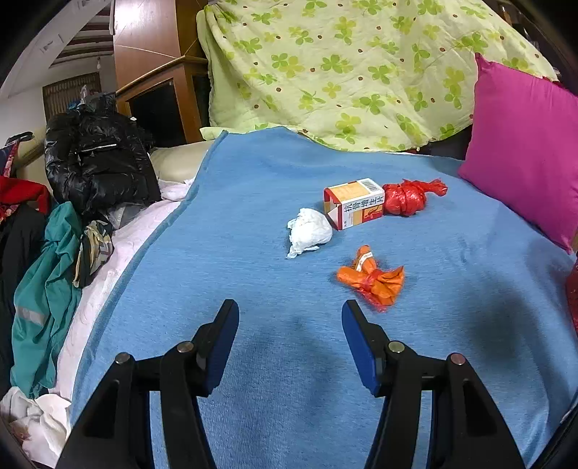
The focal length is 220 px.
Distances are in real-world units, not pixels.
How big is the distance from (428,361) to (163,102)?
106.5 centimetres

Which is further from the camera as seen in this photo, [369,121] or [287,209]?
[369,121]

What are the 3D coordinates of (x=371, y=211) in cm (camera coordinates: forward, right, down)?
(31.4, 12.5, -5.3)

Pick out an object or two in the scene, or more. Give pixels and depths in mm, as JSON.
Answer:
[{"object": "orange wrapper", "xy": [372, 279], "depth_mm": 212}, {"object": "blue blanket", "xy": [253, 202], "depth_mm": 412}]

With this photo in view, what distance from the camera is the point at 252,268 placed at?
0.275m

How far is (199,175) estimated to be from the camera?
0.515 metres

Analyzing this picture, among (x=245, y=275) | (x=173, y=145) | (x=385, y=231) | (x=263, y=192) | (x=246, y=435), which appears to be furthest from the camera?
(x=173, y=145)

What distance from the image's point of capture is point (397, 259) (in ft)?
0.837

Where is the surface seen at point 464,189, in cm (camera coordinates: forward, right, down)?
(37.5, 40.2, -13.0)

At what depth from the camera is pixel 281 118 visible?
74.5 cm

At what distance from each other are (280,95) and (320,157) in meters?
0.357

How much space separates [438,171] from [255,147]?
0.505 meters

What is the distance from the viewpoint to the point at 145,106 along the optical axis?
67.8 centimetres

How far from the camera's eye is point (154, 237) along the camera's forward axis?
1.161 feet

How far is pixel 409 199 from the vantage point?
0.973 feet

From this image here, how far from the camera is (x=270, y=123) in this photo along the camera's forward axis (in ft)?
2.621

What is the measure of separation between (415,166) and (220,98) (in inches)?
32.81

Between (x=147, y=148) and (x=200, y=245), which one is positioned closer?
(x=200, y=245)
